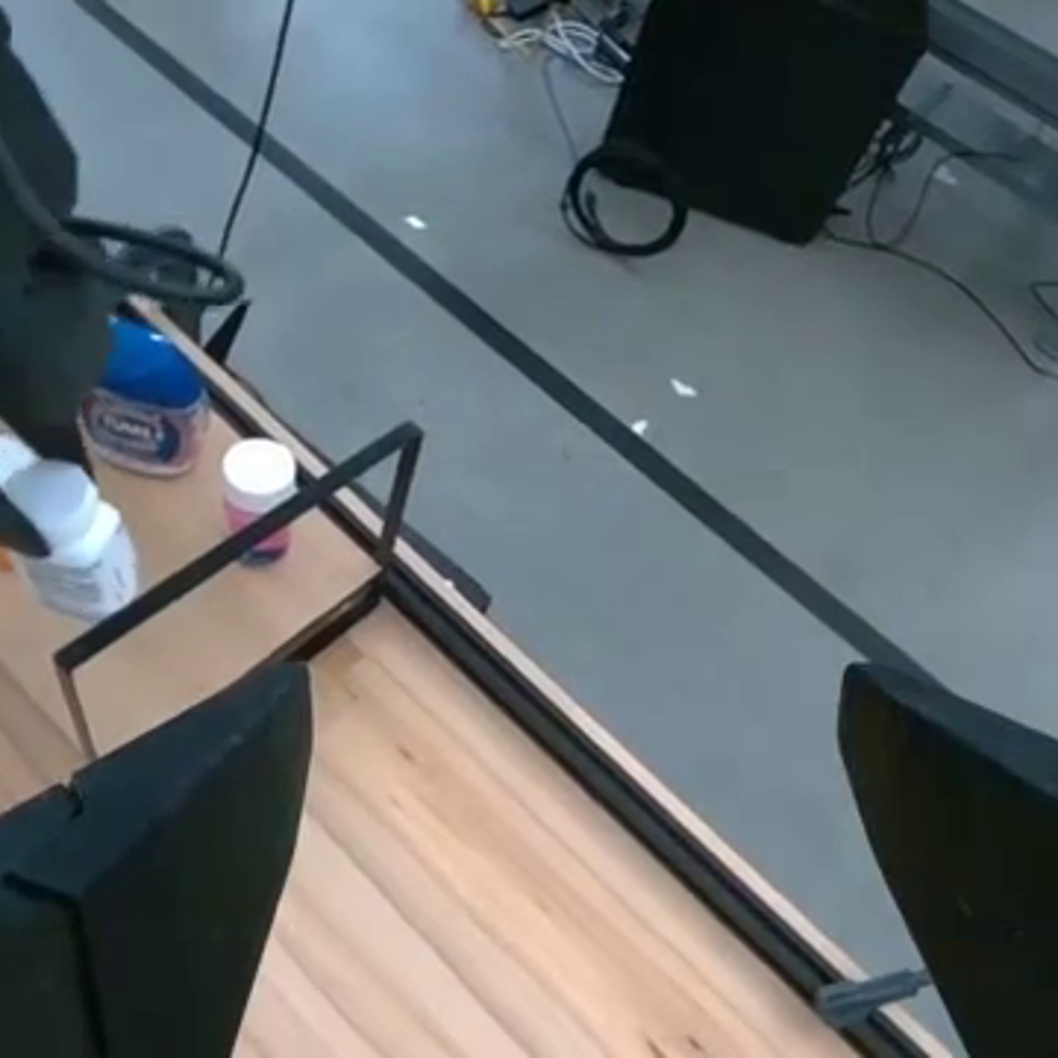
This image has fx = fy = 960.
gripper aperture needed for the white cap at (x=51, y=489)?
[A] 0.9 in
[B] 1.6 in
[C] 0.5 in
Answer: B
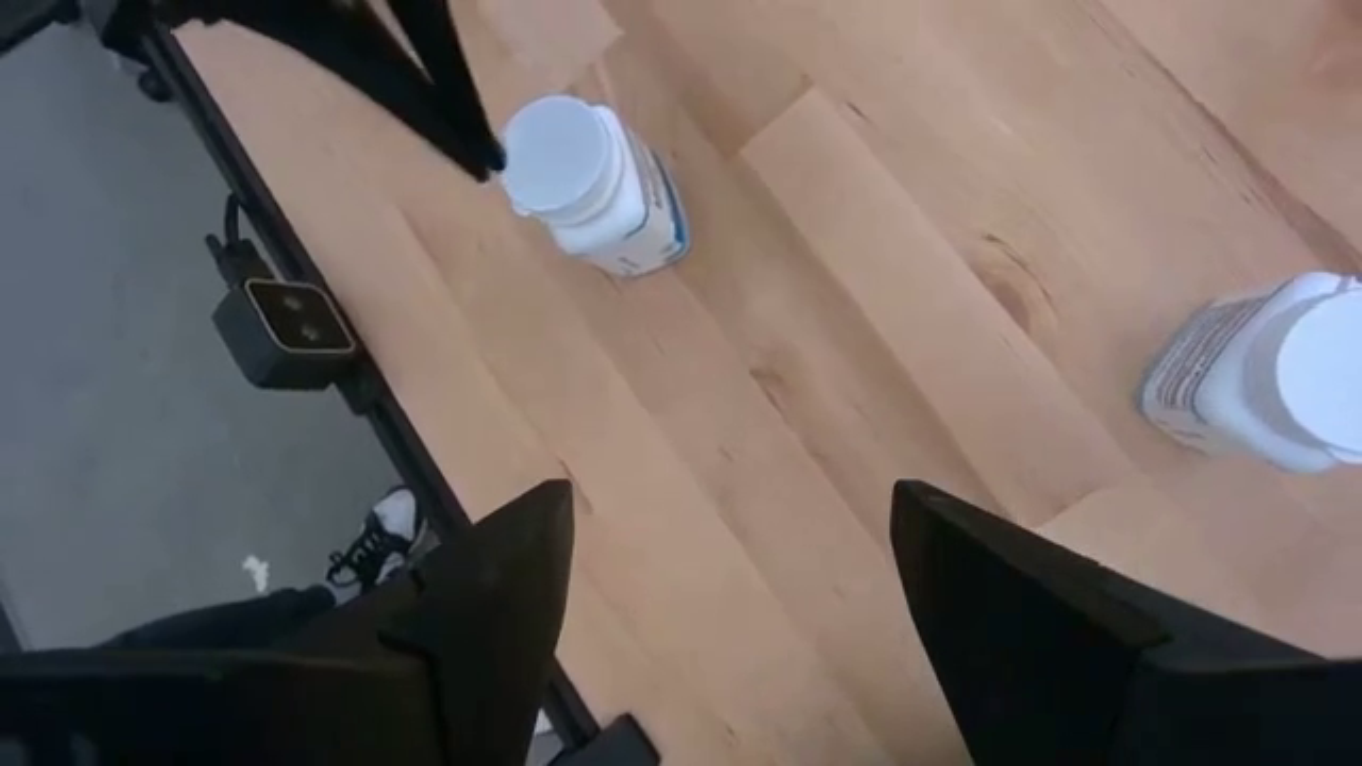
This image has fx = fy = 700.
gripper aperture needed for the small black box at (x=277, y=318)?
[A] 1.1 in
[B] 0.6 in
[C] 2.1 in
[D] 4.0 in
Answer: C
